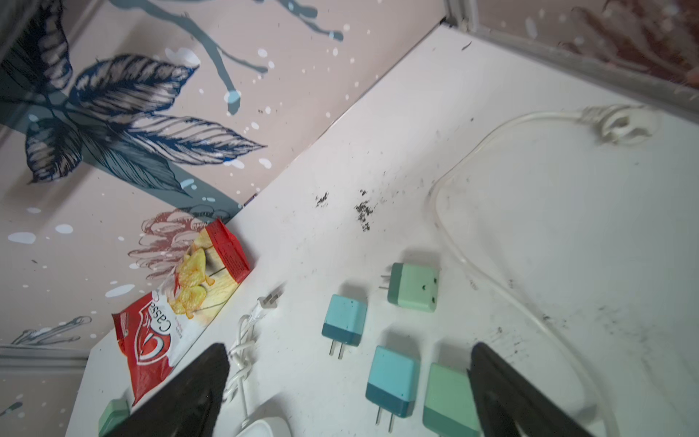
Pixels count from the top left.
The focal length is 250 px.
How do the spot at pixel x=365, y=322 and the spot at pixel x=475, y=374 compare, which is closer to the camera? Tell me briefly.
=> Looks like the spot at pixel x=475, y=374.
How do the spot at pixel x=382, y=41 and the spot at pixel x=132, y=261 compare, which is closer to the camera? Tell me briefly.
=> Looks like the spot at pixel x=382, y=41.
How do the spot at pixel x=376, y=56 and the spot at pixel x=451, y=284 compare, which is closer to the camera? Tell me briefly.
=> Looks like the spot at pixel x=451, y=284.
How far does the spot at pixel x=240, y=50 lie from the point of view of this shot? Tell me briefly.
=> It's roughly 15.6 in from the lens.
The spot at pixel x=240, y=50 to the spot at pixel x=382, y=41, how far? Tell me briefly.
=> It's about 9.9 in.
